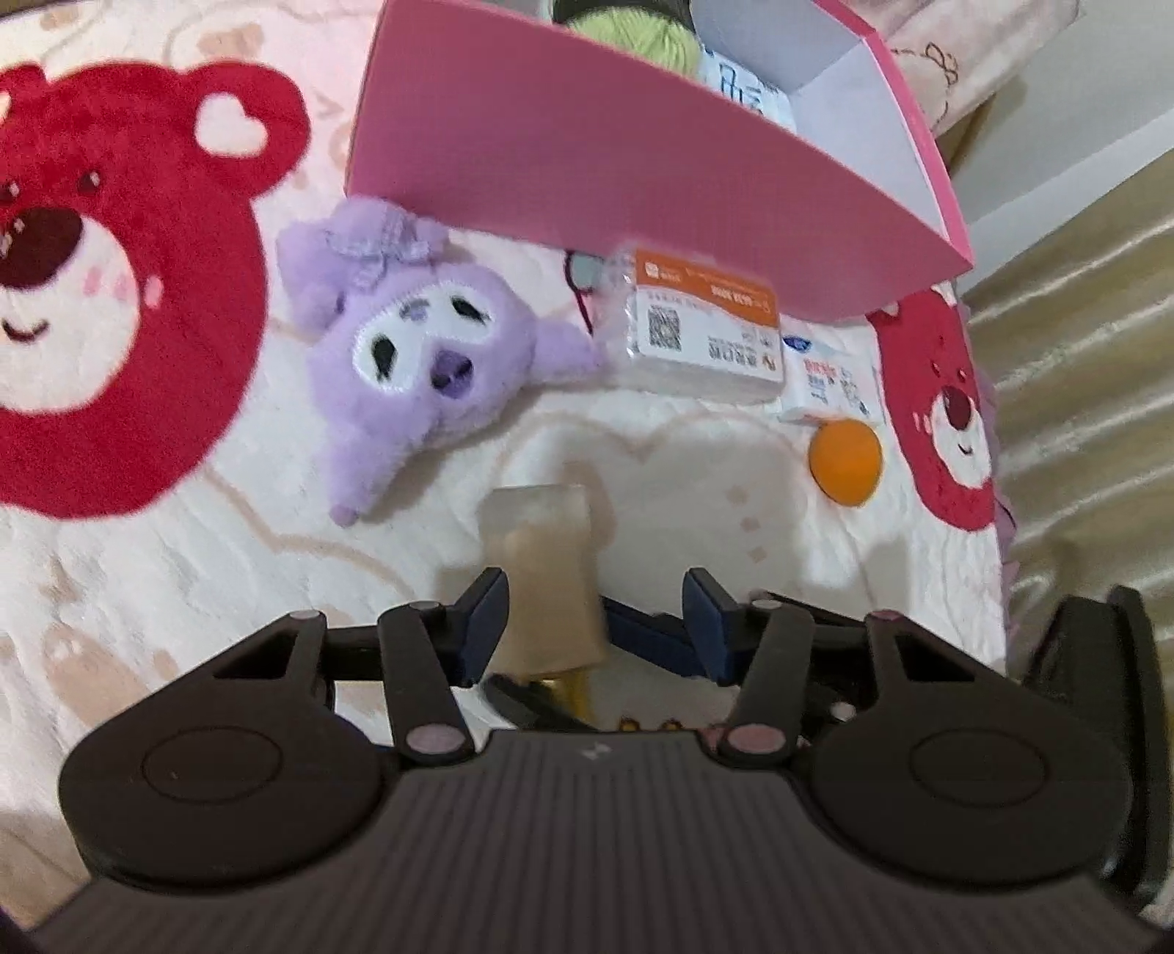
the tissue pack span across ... 5.7 cm
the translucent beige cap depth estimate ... 15.9 cm
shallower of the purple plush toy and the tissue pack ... the purple plush toy
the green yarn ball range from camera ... 19.1 cm
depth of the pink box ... 15.3 cm
